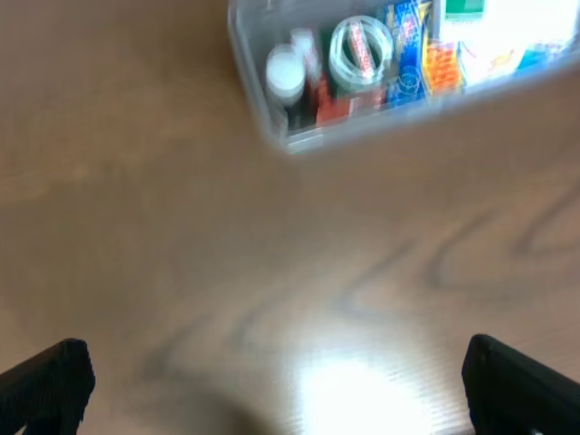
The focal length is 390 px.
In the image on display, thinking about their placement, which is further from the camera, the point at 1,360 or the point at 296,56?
the point at 1,360

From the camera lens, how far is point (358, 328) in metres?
0.406

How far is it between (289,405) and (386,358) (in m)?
0.110

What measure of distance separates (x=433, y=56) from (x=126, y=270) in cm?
37.7

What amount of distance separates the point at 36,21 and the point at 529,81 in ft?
1.761

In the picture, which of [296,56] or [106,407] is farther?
[106,407]

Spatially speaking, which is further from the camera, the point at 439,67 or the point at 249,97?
the point at 249,97

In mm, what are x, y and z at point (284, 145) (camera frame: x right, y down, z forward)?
(-6, -75, 413)

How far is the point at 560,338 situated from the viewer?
1.332 ft

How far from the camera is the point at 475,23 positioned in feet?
1.183

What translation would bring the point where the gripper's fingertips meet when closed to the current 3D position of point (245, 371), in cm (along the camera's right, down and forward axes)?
(-4.0, 12.6, 30.9)

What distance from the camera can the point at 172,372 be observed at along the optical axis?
404 millimetres

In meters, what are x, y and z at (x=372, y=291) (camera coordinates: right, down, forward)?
(0.084, 0.076, 0.408)

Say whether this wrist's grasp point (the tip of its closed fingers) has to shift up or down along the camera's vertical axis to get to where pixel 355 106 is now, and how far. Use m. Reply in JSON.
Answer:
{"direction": "up", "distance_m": 0.140}

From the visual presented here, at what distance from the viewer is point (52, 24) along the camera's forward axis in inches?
16.51

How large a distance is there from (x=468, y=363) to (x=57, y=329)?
435 millimetres

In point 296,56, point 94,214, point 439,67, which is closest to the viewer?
point 296,56

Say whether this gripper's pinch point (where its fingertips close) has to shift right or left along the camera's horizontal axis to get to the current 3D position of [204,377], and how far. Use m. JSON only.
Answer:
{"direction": "left", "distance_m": 0.083}

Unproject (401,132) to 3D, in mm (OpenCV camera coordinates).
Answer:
(115, -89, 415)

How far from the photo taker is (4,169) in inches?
16.26

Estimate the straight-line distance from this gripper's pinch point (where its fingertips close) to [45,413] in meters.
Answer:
0.048

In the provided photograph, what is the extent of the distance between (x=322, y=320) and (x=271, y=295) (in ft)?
0.191

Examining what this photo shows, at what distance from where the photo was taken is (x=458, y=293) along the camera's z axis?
40.8cm

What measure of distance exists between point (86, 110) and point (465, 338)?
467 mm

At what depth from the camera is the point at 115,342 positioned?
1.329ft

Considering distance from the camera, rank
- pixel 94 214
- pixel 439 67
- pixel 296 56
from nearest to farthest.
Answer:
pixel 296 56 < pixel 439 67 < pixel 94 214

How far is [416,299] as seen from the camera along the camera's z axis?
1.338 ft
